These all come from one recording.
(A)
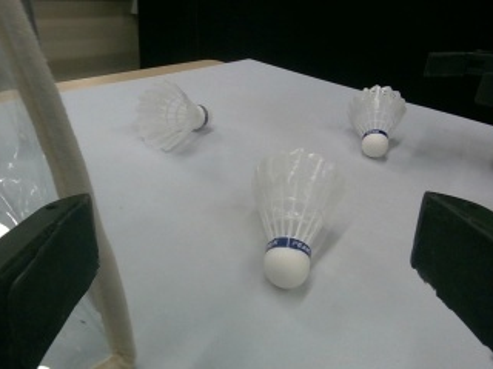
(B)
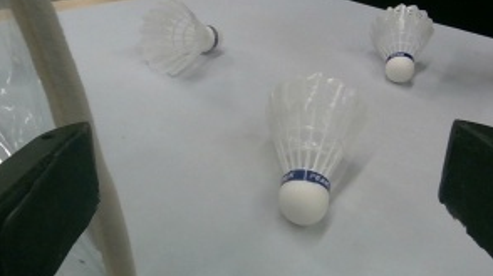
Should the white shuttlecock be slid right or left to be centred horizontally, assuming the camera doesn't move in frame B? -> Left.
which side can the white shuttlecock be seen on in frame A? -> Right.
